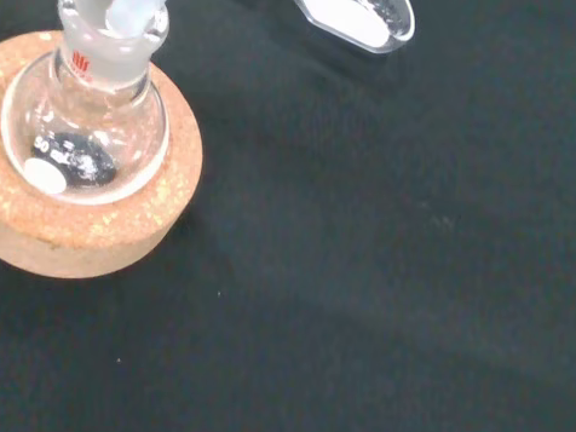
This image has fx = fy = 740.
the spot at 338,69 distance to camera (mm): 339
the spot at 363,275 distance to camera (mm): 300
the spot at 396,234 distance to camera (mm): 315
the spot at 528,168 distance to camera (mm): 368
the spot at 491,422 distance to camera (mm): 298
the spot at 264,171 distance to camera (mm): 299
